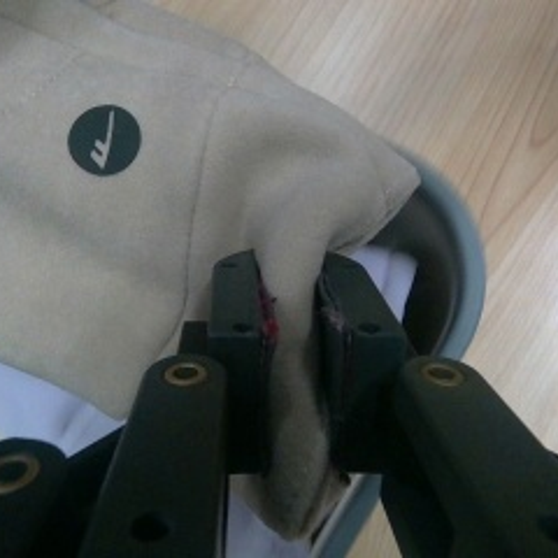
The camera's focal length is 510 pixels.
The span of the round dark logo from edge to edge is 2.1 cm.
The distance from the camera to the round dark logo is 14.8 cm.
